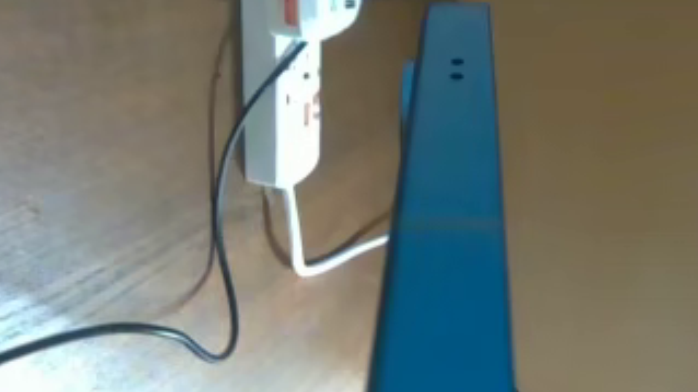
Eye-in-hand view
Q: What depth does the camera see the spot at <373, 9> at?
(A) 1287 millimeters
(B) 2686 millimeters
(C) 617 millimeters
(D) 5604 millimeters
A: C
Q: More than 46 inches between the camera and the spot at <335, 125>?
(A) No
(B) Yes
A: A
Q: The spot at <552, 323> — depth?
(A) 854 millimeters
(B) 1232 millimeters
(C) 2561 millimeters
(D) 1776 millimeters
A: A
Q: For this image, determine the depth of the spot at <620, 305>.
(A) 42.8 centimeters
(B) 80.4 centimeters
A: B
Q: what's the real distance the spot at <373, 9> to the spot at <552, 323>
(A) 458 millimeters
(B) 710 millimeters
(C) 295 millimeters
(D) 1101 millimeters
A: A
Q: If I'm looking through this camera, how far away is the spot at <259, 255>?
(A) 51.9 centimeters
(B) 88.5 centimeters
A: A
